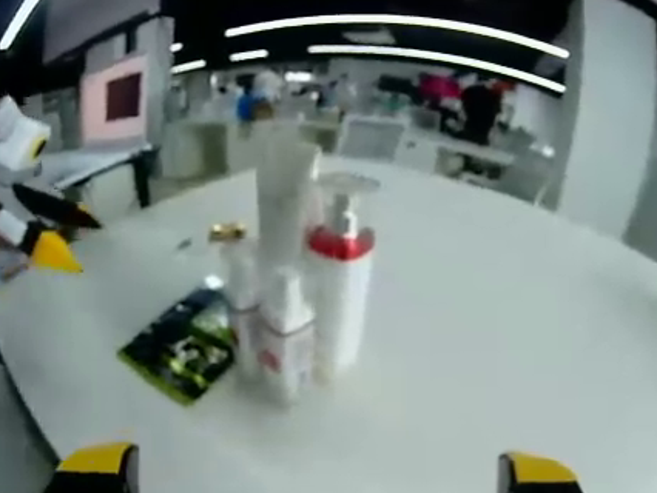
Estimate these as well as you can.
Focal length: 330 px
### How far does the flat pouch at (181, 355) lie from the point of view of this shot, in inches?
Close to 10.6in.

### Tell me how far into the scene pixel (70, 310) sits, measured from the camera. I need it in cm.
Depth: 31.8cm.

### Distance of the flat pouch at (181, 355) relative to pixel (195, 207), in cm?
I'd say 45.1cm.

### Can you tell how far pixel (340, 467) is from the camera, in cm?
18.7cm.

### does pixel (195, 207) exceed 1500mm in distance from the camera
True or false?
False

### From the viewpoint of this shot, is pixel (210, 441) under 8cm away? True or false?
False

